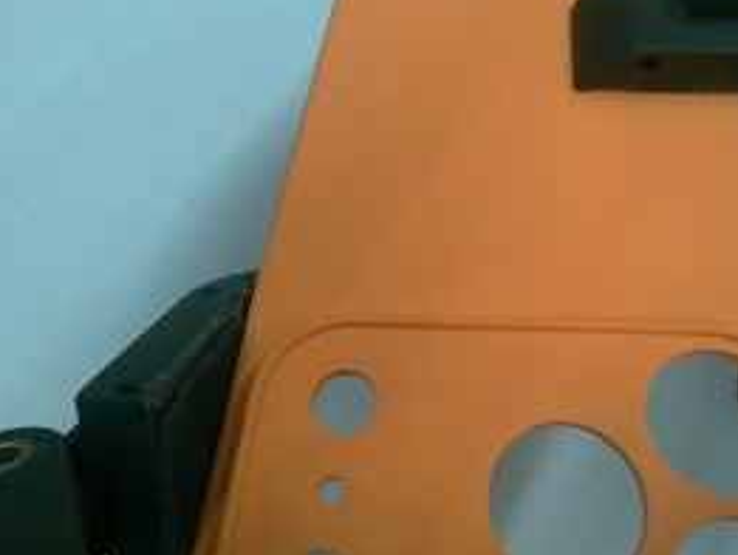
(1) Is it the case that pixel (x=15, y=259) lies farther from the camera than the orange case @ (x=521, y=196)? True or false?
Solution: True
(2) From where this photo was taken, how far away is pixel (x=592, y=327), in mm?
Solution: 69 mm
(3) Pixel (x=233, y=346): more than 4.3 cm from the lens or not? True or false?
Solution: True
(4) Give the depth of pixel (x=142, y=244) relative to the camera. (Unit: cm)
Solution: 19.1 cm
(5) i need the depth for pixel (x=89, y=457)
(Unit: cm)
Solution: 6.7 cm
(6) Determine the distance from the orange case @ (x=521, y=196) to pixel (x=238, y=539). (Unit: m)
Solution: 0.053 m
